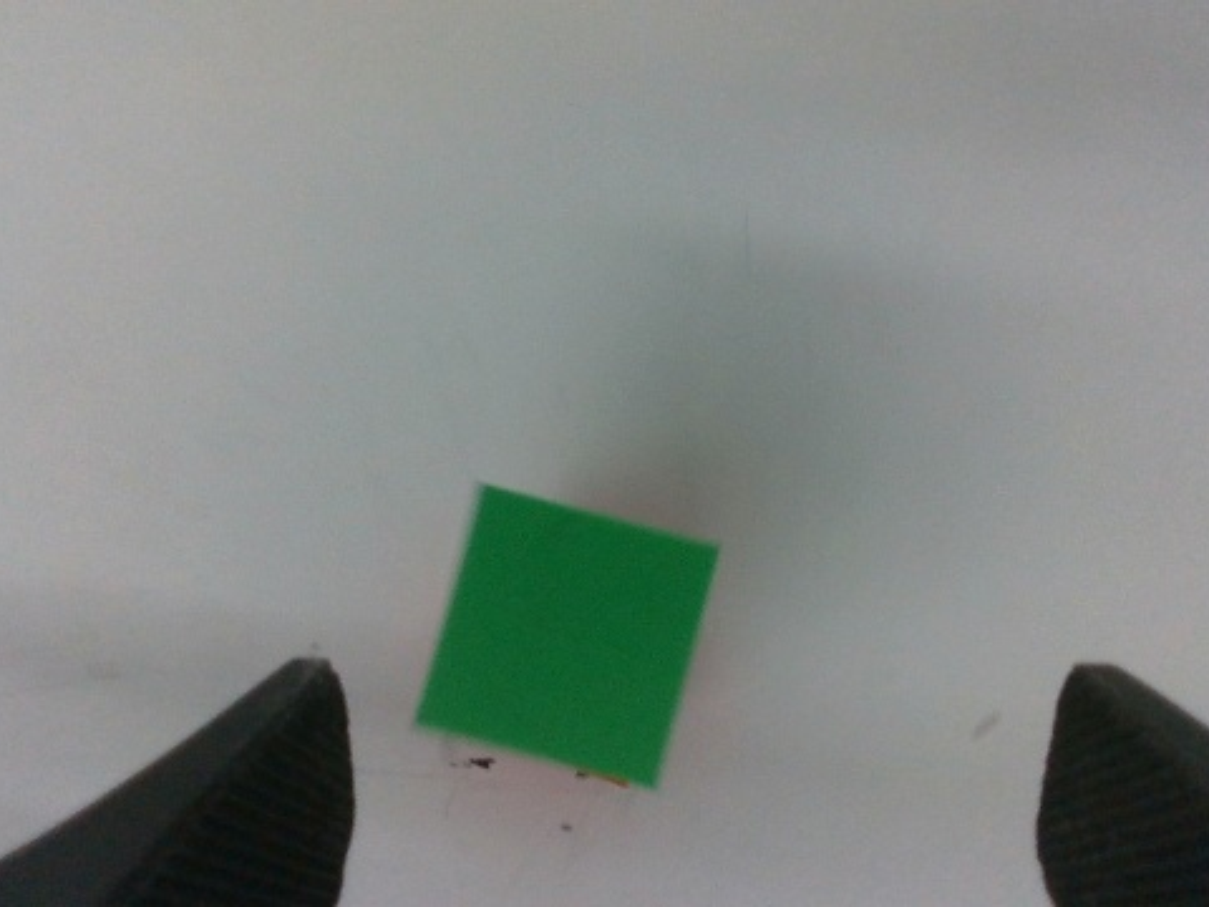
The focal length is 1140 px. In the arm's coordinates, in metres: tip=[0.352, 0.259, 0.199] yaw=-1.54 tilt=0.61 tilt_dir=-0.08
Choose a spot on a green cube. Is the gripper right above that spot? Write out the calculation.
Green cube: pixel (573, 633)
Going straight down, the gripper lands at: (627, 760)
Offset right in the picture ~ -0.009 m
Offset up in the picture ~ 0.021 m
Picture right, in the arm's axes = (cos(yaw), sin(yaw)) = (cos(-1.54), sin(-1.54)) = (0.031, -1.000)
Picture up, in the arm's axes = (-sin(yaw), cos(yaw)) = (1.000, 0.031)
Move = offset right * picture right + offset up * picture up = -0.009 * (0.031, -1.000) + 0.021 * (1.000, 0.031) = (0.021, 0.010) m
Goal = tip + move = (0.352, 0.259) + (0.021, 0.010) = (0.373, 0.269) m
Length of the move = sqrt(0.021**2 + 0.010**2) = 0.023 m
Lined up (within 0.02 m)? 0.023 >= 0.02, so no
